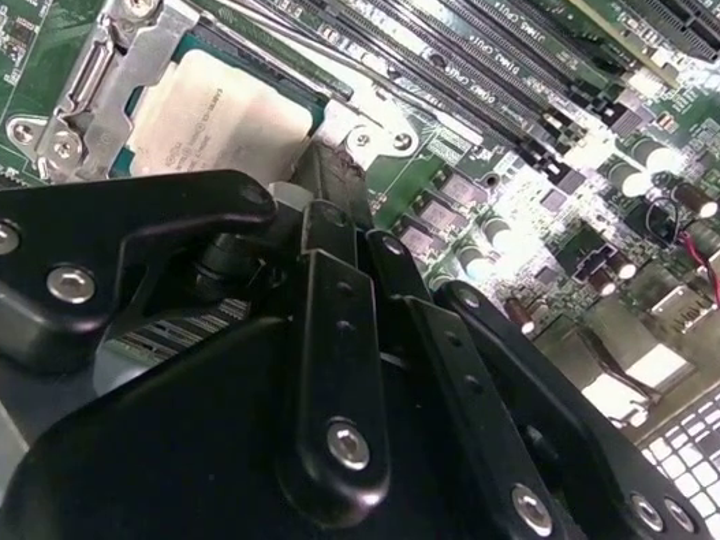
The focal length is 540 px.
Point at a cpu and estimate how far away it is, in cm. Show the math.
Position in the image: (220, 114)
Edges: (136, 111), (312, 120)
Size in pixels = sqrt((312 - 136)^2 + (120 - 111)^2) = 176 px
Physical size: about 4.8 cm
Distance from the camera = focal length * physical size / size in pixels = 540 * 4.8 / 176 = 14.7 cm
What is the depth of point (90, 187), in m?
0.09
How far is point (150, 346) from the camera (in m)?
0.19
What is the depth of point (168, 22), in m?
0.14
